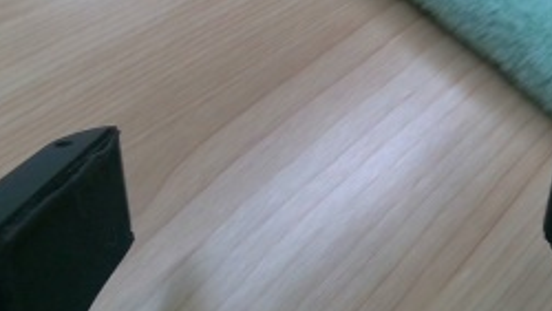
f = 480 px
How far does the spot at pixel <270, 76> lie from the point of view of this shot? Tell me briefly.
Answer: About 15.6 cm from the camera.
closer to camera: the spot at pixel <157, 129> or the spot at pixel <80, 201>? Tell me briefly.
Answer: The spot at pixel <80, 201> sits closer.
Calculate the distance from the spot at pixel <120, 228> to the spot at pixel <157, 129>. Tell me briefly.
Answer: Looks like 5.5 cm.
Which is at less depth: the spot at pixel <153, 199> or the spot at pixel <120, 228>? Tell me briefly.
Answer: The spot at pixel <120, 228>, I think.
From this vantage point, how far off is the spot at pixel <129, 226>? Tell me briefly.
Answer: Close to 10.0 cm.
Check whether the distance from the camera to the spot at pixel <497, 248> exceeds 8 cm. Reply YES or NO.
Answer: YES.
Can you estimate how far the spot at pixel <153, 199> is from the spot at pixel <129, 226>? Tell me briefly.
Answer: Looks like 3.6 cm.
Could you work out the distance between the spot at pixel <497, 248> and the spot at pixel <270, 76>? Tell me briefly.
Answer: Approximately 8.5 cm.
